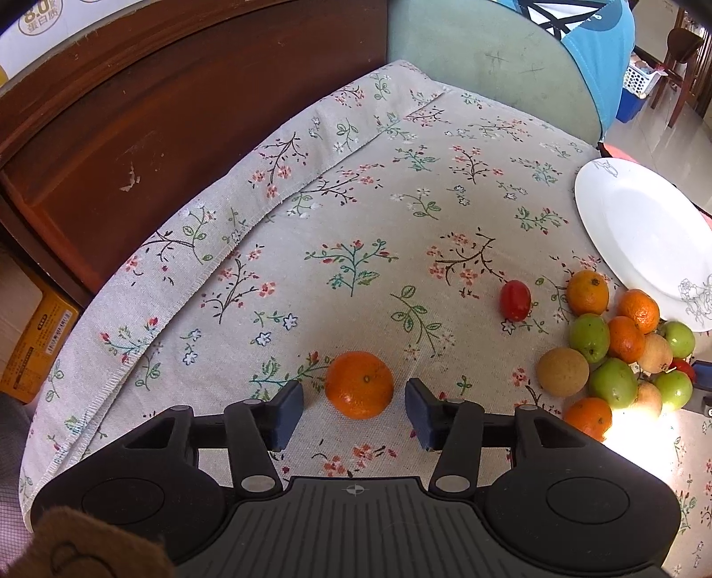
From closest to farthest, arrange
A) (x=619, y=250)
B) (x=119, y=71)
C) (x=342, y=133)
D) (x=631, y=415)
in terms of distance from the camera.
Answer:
1. (x=119, y=71)
2. (x=631, y=415)
3. (x=619, y=250)
4. (x=342, y=133)

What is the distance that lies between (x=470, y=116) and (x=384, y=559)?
0.418 metres

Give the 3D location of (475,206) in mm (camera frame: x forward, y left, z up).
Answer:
(239, -93, 78)

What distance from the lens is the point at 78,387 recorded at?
0.144m

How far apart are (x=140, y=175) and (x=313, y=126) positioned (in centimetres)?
14.8

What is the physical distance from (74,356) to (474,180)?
0.326m

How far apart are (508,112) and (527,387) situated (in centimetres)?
35.3

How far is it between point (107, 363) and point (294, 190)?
185 mm

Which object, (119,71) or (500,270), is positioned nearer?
(119,71)

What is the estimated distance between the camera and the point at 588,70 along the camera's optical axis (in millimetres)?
244

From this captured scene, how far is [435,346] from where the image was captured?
182 millimetres

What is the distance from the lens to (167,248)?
0.594ft

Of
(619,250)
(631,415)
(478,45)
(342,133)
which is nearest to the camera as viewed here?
(631,415)

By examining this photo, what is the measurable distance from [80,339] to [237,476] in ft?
0.558

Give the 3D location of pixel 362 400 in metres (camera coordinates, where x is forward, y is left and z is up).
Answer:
(0.147, -0.003, -0.042)

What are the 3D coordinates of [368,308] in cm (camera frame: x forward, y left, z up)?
(19.5, -0.7, -0.1)

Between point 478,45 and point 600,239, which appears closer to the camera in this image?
point 600,239

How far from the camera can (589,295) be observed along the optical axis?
0.173 metres

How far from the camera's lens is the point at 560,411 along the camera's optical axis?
0.520 ft

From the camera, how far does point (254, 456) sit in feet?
0.234

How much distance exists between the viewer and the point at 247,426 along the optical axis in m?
0.086

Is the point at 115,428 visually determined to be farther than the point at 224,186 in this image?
No

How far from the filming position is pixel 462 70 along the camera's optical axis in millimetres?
344
